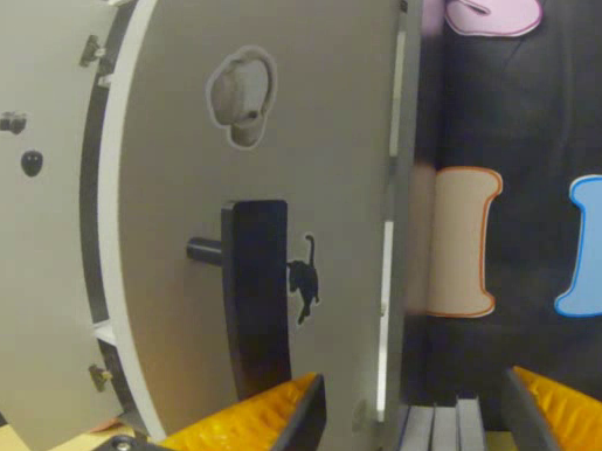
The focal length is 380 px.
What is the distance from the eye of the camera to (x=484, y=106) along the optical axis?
0.576 meters

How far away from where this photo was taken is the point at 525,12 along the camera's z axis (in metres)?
0.508

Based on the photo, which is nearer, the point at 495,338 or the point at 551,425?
the point at 551,425

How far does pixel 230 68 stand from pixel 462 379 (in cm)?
76.2

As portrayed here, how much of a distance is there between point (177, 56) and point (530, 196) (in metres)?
0.625

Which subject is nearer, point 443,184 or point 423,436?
point 423,436

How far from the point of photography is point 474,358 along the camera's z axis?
64.8cm

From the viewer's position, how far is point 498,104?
0.564 meters

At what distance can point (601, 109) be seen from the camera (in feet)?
1.574

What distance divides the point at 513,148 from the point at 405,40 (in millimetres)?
390

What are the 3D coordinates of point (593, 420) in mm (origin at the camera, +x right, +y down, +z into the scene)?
(86, 74, 77)

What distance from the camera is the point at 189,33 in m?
0.134

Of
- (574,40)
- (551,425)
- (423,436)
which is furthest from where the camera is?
(574,40)

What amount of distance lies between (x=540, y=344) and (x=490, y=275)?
20.2 cm

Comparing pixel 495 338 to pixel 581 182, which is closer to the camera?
pixel 581 182

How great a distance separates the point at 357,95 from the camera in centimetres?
26.1

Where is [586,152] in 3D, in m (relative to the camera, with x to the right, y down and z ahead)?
(0.491, -0.152, 0.507)

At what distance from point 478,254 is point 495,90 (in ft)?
1.132

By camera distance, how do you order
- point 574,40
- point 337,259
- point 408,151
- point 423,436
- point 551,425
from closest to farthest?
1. point 551,425
2. point 337,259
3. point 408,151
4. point 423,436
5. point 574,40

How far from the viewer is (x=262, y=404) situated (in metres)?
0.123

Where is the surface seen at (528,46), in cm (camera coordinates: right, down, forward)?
(39.0, -38.4, 51.9)

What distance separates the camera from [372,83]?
275 millimetres

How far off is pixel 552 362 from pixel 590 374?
0.103m
